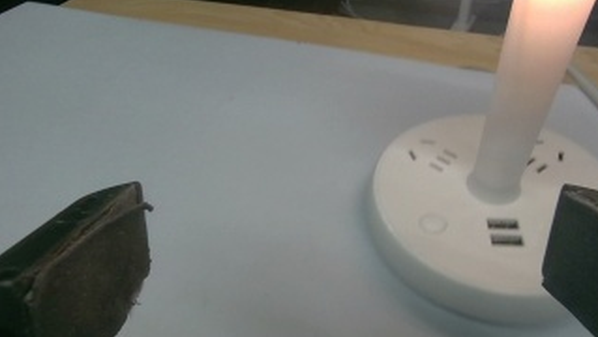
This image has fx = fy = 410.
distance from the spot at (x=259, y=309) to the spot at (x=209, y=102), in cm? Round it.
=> Approximately 19 cm
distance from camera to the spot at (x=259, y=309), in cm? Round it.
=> Approximately 20 cm
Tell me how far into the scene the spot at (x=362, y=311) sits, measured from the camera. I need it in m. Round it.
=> Approximately 0.19 m
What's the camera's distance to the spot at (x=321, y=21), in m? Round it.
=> Approximately 0.45 m
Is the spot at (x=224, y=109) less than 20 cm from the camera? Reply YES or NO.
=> NO
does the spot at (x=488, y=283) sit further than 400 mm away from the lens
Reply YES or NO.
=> NO
